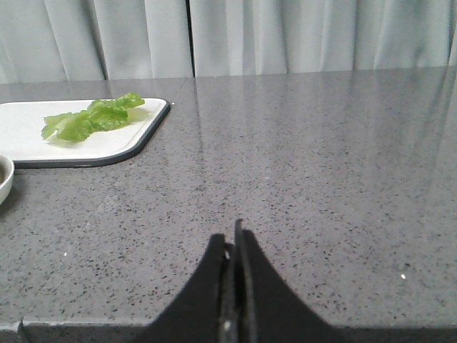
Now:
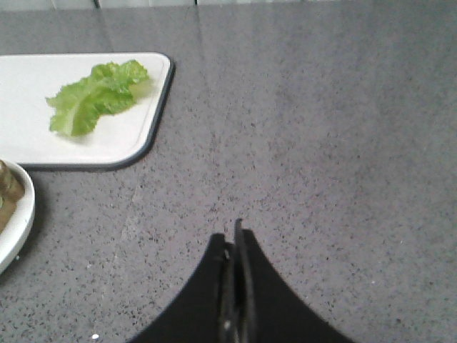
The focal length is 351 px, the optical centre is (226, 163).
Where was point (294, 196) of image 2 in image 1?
[283, 178]
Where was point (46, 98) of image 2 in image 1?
[44, 118]
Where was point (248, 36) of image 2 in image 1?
[240, 91]
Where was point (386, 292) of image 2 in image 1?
[389, 243]
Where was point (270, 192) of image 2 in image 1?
[259, 176]
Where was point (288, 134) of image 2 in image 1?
[277, 141]
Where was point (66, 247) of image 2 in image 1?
[35, 218]
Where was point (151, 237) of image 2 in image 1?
[129, 209]
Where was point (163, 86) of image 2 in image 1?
[158, 114]
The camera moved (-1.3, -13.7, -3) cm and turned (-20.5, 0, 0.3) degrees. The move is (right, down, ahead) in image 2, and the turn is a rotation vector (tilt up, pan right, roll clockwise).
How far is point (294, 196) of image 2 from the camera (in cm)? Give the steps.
In image 1: (283, 178)
Lens distortion: small
Corrected for the turn = (283, 178) rotated by (20.5, 0, -0.3) degrees = (286, 48)
Shift in y = 48 - 196 = -148 px
Pixels from centre = 48 - 163 = -115 px
Depth = (focal length * move down - pixels from centre * move ahead) / shift = (351 * (-13.7) - (-115) * (-3)) / (-148) = (-4808.7 - 345) / (-148) = -5153.7 / (-148) = 34.8 cm
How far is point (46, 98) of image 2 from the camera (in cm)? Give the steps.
In image 1: (44, 118)
Lens distortion: small
Corrected for the turn = (44, 118) rotated by (20.5, 0, -0.3) degrees = (21, -21)
Shift in y = -21 - 98 = -119 px
Pixels from centre = -21 - 163 = -184 px
Depth = (focal length * move down - pixels from centre * move ahead) / shift = (351 * (-13.7) - (-184) * (-3)) / (-119) = (-4808.7 - 552) / (-119) = -5360.7 / (-119) = 45.0 cm
